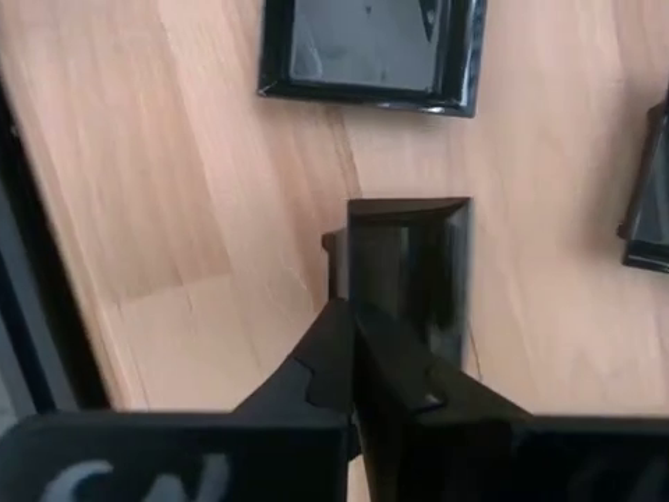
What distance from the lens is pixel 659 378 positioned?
0.554ft

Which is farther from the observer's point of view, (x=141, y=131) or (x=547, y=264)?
(x=547, y=264)

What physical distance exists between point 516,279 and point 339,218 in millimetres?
64

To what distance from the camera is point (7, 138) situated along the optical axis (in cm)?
13.2

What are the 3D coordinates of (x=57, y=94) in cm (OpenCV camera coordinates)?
(-8.3, -4.7, 13.1)

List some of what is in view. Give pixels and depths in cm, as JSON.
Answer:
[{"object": "small square plate", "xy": [411, 258], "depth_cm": 13.2}]

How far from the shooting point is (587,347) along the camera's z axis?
0.16 meters

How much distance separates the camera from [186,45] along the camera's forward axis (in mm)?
134

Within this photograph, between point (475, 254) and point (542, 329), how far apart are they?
0.121 feet

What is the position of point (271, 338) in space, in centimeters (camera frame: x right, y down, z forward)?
(-2.1, 2.9, 14.8)

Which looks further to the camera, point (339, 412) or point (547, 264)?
point (547, 264)

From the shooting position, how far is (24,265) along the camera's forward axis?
13.2 centimetres

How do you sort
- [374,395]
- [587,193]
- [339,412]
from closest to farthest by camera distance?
[339,412], [374,395], [587,193]

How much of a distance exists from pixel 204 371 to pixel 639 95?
0.561 ft

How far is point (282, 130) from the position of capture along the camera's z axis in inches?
5.54

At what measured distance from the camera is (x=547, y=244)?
0.514ft

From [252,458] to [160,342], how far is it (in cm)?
12.0

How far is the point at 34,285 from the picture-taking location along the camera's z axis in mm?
133
